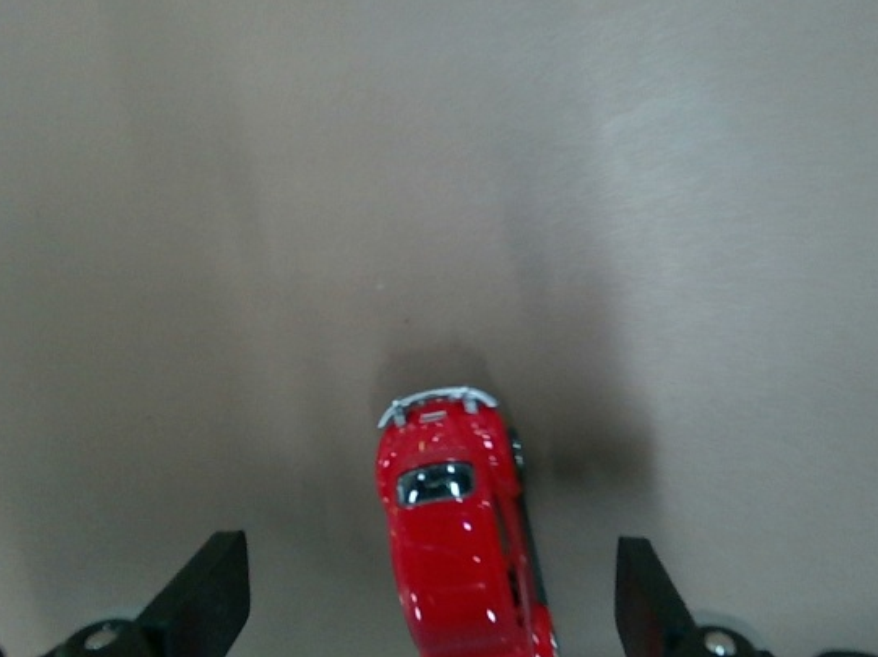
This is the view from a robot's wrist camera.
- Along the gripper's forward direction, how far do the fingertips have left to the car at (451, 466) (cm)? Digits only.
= 1.6
